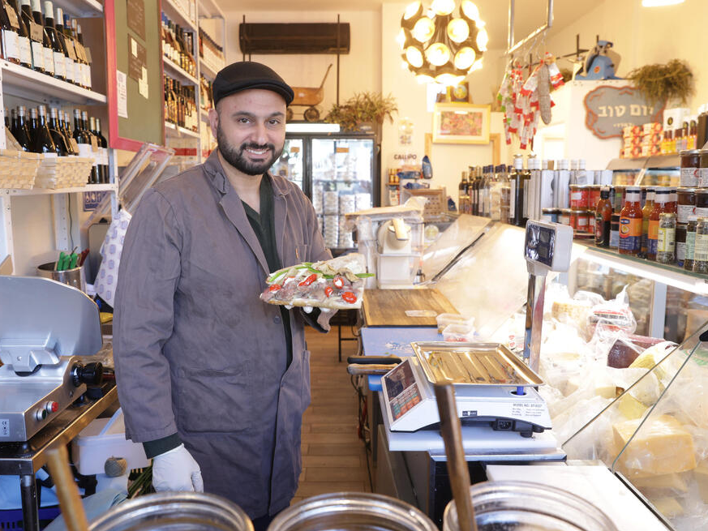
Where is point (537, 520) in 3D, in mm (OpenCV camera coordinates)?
(205, 286, 658)

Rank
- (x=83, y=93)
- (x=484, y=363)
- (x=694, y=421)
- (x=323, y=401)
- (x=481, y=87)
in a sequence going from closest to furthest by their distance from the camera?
(x=694, y=421) < (x=484, y=363) < (x=83, y=93) < (x=323, y=401) < (x=481, y=87)

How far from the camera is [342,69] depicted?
8647 millimetres

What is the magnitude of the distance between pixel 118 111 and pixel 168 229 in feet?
6.96

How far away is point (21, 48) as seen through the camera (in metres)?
2.29

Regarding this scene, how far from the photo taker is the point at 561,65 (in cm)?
1012

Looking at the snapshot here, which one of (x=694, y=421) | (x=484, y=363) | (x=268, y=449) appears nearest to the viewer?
(x=694, y=421)

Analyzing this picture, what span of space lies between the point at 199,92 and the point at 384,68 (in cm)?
360

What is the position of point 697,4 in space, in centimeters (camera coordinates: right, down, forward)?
(352, -268, 603)

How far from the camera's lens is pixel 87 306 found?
65.8 inches

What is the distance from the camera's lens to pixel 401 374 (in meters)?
1.62

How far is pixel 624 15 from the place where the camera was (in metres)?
7.44

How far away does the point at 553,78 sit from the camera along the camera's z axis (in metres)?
3.94

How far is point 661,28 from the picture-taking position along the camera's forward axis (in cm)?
675

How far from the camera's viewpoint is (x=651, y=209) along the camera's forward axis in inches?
73.2

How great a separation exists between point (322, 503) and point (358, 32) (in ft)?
28.8

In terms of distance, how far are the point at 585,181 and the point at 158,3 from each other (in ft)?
10.5

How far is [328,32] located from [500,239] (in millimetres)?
6051

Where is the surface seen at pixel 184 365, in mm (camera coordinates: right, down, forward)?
(-499, 294, 1715)

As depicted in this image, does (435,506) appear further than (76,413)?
No

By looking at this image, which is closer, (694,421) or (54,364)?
(694,421)

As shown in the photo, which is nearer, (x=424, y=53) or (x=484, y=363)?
(x=484, y=363)

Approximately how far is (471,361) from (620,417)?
39 cm
